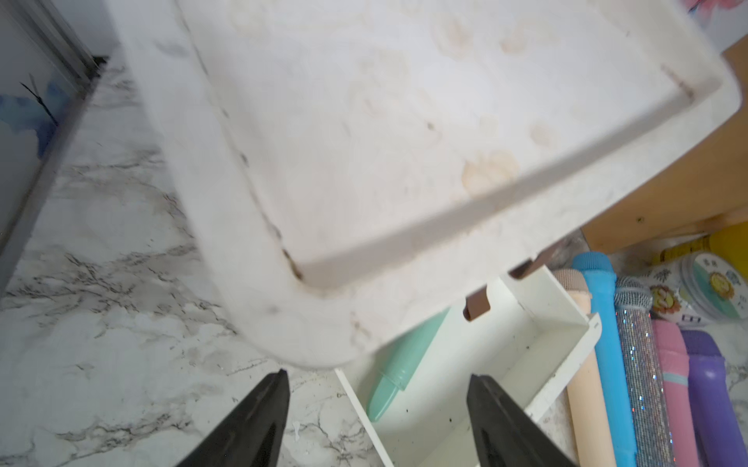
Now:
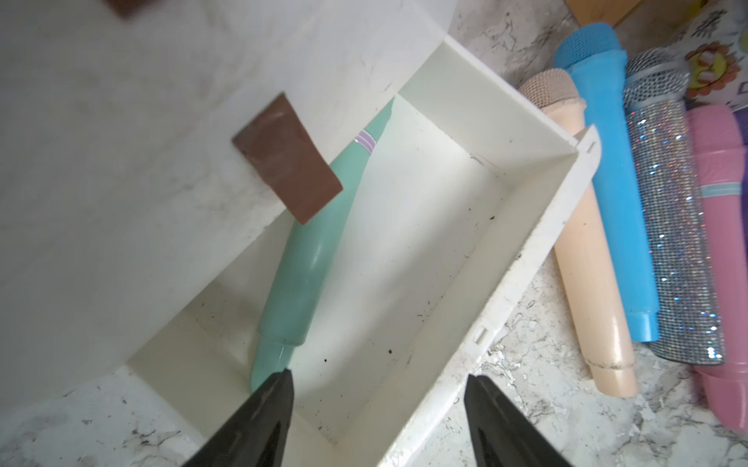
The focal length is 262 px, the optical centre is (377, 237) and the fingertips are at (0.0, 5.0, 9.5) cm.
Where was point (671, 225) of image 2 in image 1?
[643, 392]
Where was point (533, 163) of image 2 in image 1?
[559, 321]
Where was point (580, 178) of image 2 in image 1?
[589, 343]
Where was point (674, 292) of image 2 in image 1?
[646, 442]
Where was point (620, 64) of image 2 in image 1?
[612, 280]
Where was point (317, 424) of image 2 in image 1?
[392, 458]
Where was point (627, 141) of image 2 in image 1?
[616, 326]
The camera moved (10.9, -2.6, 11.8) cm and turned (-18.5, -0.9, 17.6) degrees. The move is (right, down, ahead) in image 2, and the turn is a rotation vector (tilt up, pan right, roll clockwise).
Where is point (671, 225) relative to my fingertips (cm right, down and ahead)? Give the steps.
Same point in image 1: (643, 392)
Lens distortion: small, but non-square pixels can throw off triangulation
Depth by eye ≈ 18.8 cm
Right of the camera = (x − centre x) × depth ÷ focal length = (671 − 377) × 18.8 ÷ 262 = 21.1 cm
Down from the camera = (y − centre y) × depth ÷ focal length = (225 − 237) × 18.8 ÷ 262 = -0.9 cm
Offset = (right, down, depth) − fingertips = (21.1, -0.9, 18.8) − (0.0, 5.0, 9.5) = (21.1, -5.9, 9.3) cm
Is that point where the fingertips would close? no
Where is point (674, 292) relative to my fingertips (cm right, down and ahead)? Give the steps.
Same point in image 1: (646, 442)
Lens distortion: small, but non-square pixels can throw off triangulation
Depth by eye ≈ 19.0 cm
Right of the camera ≈ 21.7 cm
Down from the camera ≈ 3.7 cm
Offset = (right, down, depth) − fingertips = (21.7, 3.7, 19.0) − (0.0, 5.0, 9.5) = (21.7, -1.3, 9.5) cm
Is that point where the fingertips would close? no
